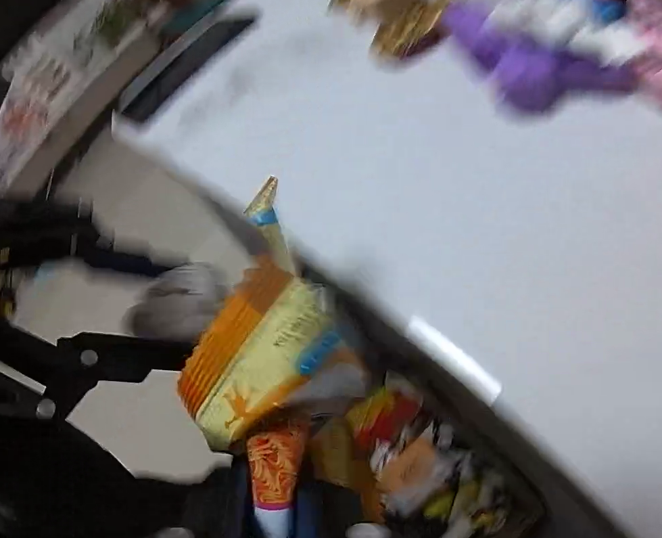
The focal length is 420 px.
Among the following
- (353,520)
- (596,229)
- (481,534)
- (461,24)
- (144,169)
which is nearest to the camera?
(353,520)

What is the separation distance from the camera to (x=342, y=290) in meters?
0.17

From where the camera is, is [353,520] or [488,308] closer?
[353,520]

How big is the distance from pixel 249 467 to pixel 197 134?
0.25m

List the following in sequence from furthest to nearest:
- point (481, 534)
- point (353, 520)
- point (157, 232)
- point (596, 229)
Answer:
point (157, 232) → point (481, 534) → point (596, 229) → point (353, 520)

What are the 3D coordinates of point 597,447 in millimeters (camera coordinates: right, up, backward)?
(90, -51, -106)

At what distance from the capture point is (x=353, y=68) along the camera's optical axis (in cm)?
24.5

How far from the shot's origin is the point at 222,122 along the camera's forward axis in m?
0.27

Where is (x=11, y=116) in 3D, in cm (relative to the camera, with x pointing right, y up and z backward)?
(-164.1, 95.0, -166.0)

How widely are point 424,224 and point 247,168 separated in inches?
4.45

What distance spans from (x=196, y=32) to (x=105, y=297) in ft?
4.26

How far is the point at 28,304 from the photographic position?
5.594 feet

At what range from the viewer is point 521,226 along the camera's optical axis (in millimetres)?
154

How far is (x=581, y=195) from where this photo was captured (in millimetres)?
150

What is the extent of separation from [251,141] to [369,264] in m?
0.12

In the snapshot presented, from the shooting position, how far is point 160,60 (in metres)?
0.39

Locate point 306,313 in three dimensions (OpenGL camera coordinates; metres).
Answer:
(-0.006, -0.011, -0.104)

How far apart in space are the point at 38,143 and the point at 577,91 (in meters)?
2.50

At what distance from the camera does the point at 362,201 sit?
0.19 m

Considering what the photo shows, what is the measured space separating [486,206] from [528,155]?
0.04m

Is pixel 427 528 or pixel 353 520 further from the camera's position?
pixel 427 528

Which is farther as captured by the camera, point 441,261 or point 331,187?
point 331,187

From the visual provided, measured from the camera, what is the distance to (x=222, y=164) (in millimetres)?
245
